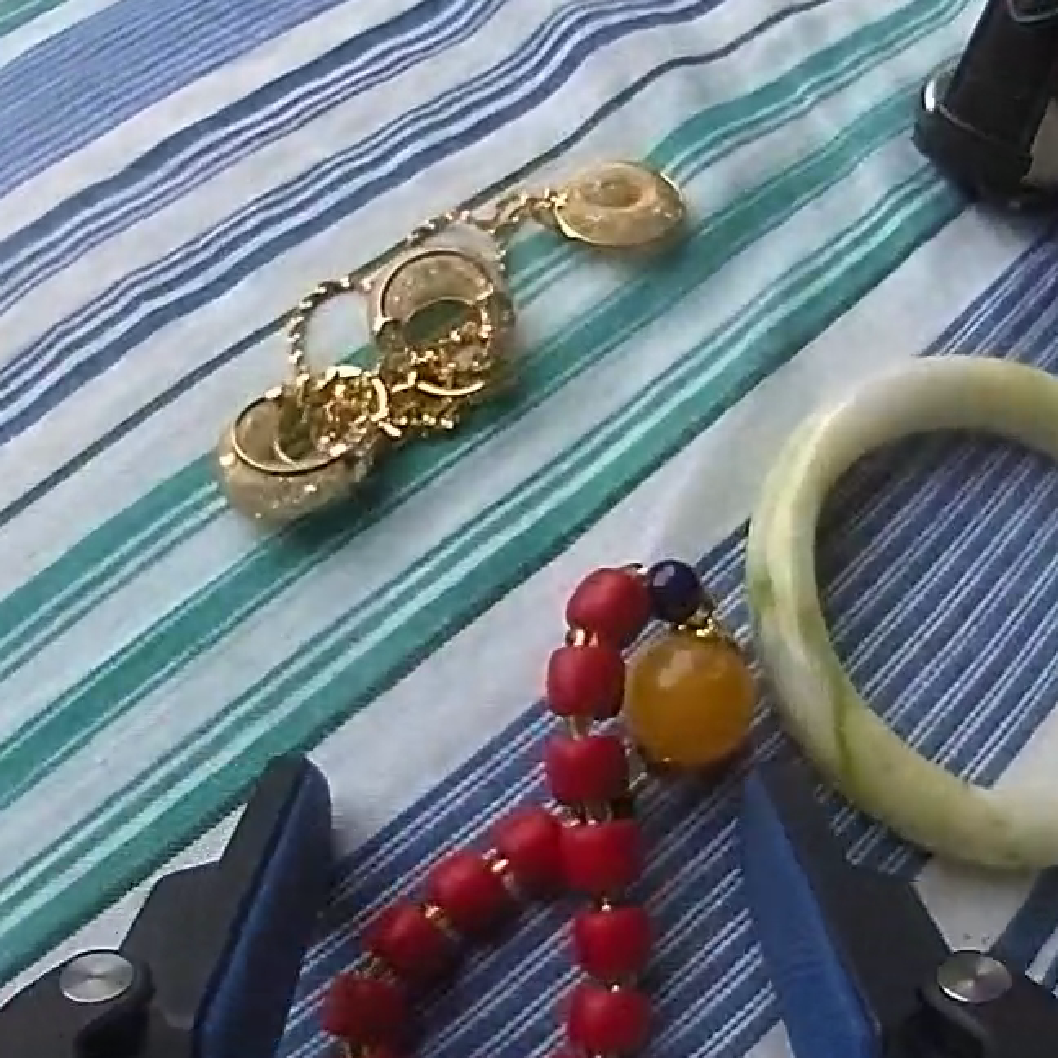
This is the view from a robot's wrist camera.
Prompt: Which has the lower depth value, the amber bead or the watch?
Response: the amber bead

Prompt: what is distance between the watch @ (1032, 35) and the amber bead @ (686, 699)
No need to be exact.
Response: approx. 5 inches

